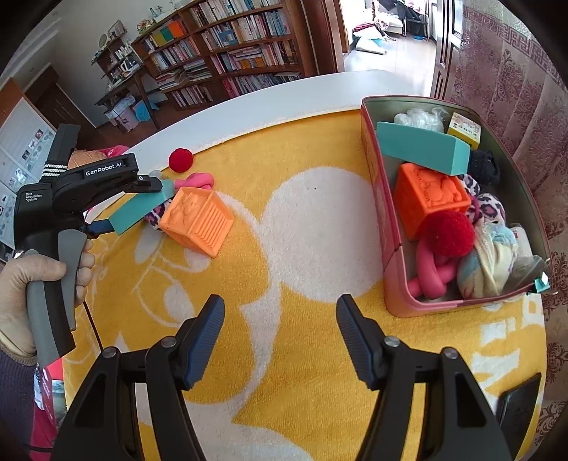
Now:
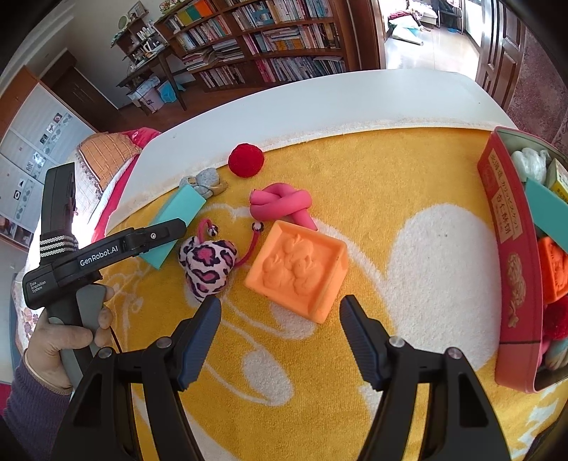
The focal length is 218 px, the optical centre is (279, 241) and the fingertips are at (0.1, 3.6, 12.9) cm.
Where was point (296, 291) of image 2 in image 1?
[183, 222]
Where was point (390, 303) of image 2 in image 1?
[262, 239]
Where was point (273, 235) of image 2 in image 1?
[178, 195]
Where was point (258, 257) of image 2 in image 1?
[168, 209]
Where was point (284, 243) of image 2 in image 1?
[183, 198]
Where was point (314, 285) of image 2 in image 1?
[193, 217]
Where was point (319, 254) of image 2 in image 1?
[200, 201]
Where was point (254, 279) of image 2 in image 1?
[164, 221]
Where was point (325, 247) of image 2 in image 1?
[203, 196]
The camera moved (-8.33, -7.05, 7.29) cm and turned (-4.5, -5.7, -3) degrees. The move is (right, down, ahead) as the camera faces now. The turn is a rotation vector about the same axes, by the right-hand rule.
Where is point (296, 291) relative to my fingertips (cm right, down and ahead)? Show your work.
Same point in image 1: (183, 222)
Lens distortion: small
With the camera's turn undone = (183, 222) rotated by (4.5, 5.7, 3) degrees = (209, 201)
Disparity in y = 201 - 291 = -90 px
Pixels from centre = 201 - 241 = -40 px
Depth = (focal length * move down - pixels from centre * move ahead) / disparity = (218 * (-7.05) - (-40) * 7.29) / (-90) = (-1536.9 - (-291.6)) / (-90) = -1245.3 / (-90) = 13.8 cm
Right of the camera = (x - centre x) * depth / focal length = (296 - 279) * 13.8 / 218 = 1.1 cm
Down from the camera = (y - centre y) * depth / focal length = (291 - 241) * 13.8 / 218 = 3.2 cm
Offset = (right, down, depth) - fingertips = (1.1, 3.2, 13.8) - (0.1, 3.6, 12.9) = (1.0, -0.4, 0.9) cm
If I closed now, would that point be between the fingertips? maybe
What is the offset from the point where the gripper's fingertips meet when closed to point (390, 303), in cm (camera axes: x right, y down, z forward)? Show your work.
Same point in image 1: (262, 239)
Lens distortion: too large to triangulate
Depth ≈ 15.4 cm
Right of the camera ≈ 8.9 cm
Down from the camera ≈ 5.0 cm
Offset = (right, down, depth) - fingertips = (8.9, 5.0, 15.4) - (0.1, 3.6, 12.9) = (8.8, 1.4, 2.5) cm
If I closed now, would that point be between the fingertips? no
